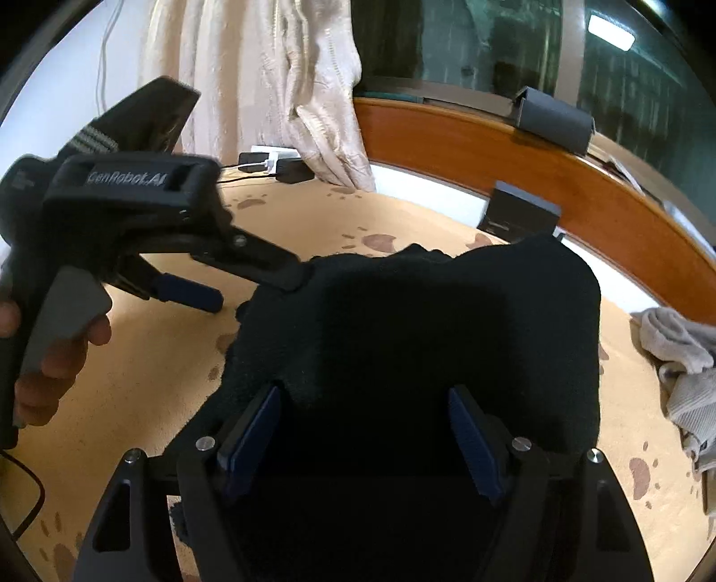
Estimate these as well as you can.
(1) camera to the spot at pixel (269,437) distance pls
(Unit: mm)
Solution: I'd say 87 mm.
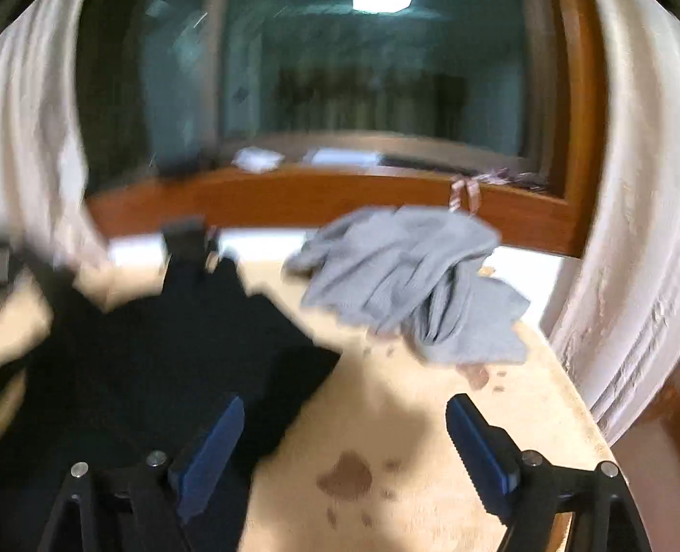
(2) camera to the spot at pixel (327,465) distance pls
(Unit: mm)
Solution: I'd say 196 mm.
